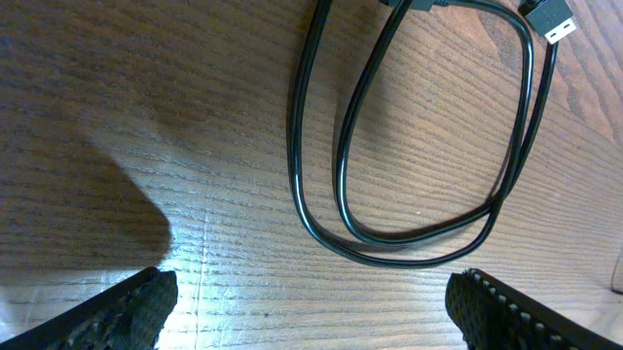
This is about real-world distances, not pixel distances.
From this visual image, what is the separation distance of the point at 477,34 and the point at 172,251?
0.513ft

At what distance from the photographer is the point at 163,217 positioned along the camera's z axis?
101mm

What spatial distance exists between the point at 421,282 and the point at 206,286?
123mm

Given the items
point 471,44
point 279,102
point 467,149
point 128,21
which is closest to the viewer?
point 128,21

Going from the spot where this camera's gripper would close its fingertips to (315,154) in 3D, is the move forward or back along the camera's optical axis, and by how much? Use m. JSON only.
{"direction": "forward", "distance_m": 0.026}

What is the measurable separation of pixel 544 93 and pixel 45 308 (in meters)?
0.244

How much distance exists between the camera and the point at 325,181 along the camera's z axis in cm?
12.7

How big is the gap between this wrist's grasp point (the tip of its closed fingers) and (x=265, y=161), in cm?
4.5

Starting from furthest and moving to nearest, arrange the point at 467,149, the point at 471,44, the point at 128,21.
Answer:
the point at 467,149
the point at 471,44
the point at 128,21

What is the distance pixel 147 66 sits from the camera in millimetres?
86

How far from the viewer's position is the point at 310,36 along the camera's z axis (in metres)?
0.104

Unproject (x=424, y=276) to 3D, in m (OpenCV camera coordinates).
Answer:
(0.064, 0.058, 0.181)

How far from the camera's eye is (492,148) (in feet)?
0.575

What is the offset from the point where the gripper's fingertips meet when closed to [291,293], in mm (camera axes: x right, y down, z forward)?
(-9, 17, 41)

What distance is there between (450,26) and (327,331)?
151 millimetres

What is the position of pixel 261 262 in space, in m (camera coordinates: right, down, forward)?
(-0.021, 0.034, 0.124)

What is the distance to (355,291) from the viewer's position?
0.156 metres

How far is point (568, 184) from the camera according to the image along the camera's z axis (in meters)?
0.236

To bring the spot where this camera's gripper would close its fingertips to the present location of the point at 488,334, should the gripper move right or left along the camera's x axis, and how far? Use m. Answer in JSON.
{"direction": "right", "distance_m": 0.047}

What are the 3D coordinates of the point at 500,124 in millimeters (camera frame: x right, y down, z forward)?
(103, -28, 173)

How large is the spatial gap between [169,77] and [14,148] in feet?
0.136

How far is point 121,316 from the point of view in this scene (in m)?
0.076

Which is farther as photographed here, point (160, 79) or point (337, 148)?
point (337, 148)

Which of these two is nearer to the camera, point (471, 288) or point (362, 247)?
point (471, 288)

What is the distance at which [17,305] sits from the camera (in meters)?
0.089

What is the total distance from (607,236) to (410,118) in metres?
0.320

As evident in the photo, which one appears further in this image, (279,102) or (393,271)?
(393,271)
